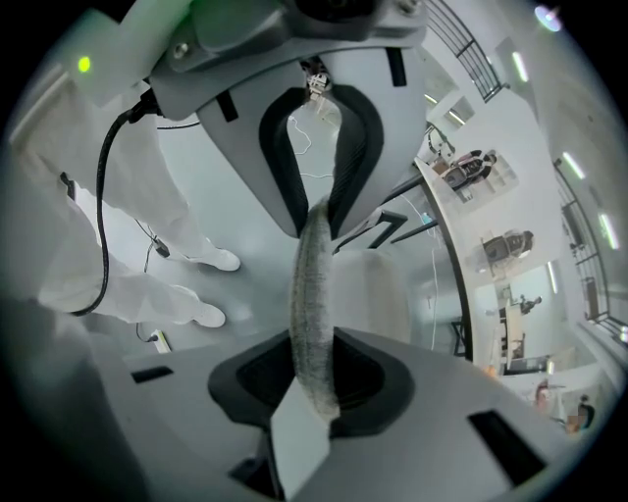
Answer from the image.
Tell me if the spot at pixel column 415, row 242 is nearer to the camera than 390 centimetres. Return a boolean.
True
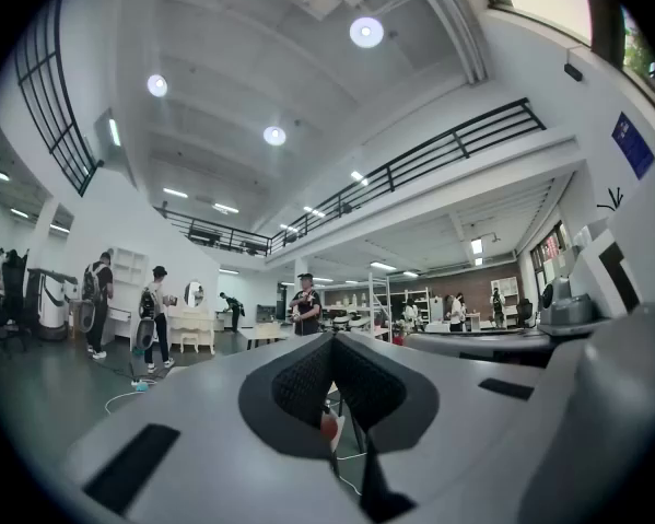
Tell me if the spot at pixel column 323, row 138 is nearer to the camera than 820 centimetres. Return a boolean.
True
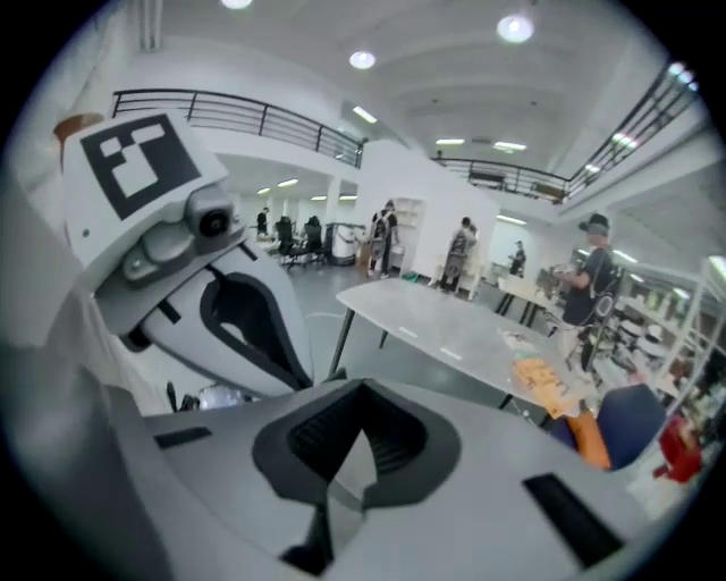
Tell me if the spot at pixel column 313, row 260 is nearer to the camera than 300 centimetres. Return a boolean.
False
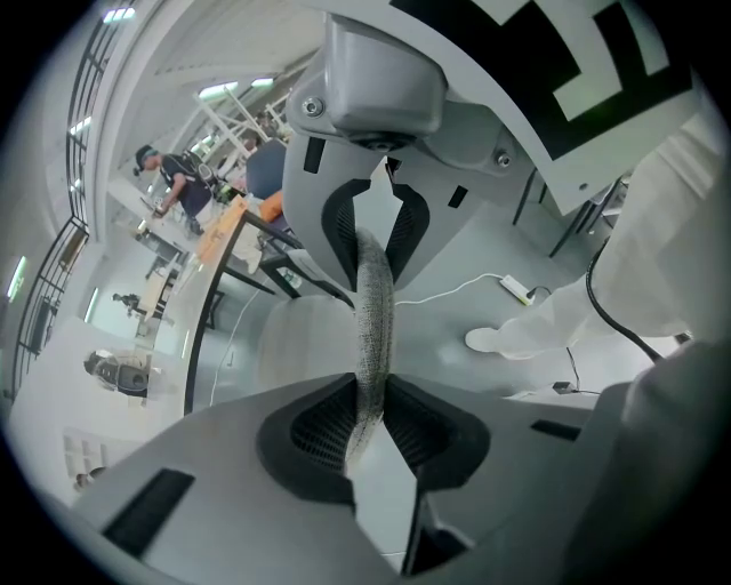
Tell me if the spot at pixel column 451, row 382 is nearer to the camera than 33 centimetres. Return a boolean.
False
